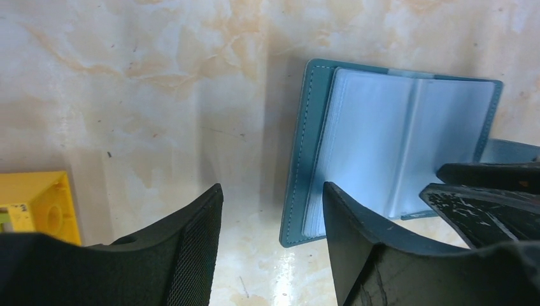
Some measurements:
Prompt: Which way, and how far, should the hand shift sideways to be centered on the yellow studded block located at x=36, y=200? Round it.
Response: 9 cm left.

